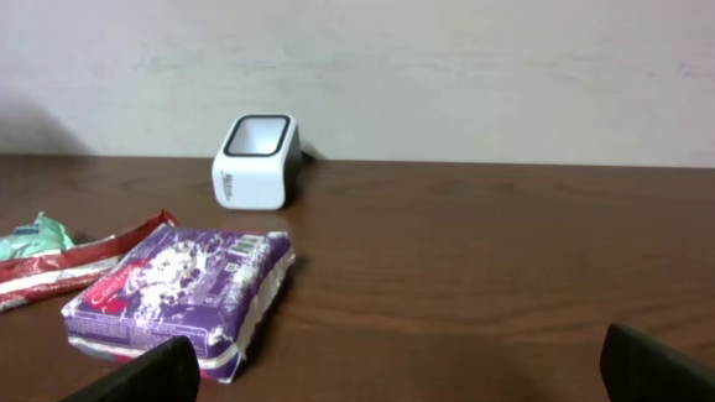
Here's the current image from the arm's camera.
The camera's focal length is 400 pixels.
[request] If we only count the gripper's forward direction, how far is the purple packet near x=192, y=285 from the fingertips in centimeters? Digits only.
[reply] 16.6
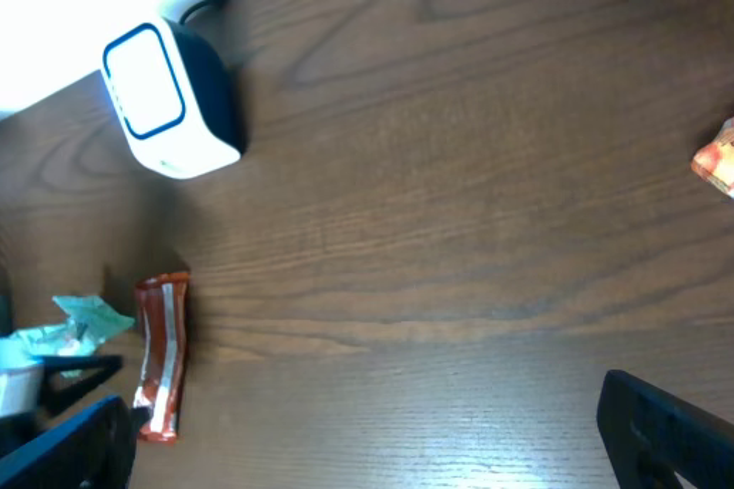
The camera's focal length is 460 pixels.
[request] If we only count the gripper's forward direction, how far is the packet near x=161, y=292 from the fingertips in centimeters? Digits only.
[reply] 33.2
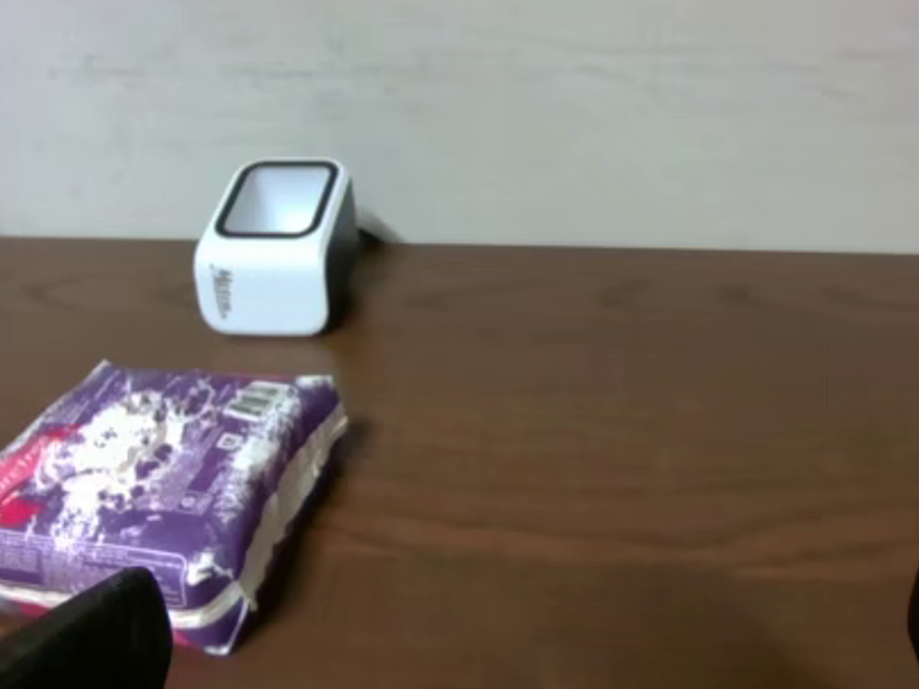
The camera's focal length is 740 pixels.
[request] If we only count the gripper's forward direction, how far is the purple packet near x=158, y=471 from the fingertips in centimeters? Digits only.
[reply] 16.7
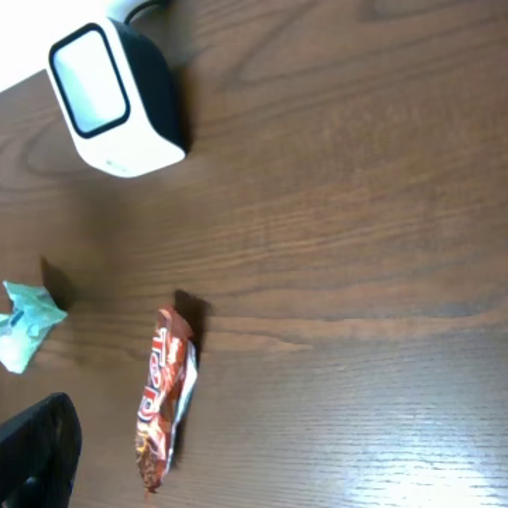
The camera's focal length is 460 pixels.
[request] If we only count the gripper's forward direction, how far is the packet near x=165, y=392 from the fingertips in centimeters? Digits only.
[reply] 24.4
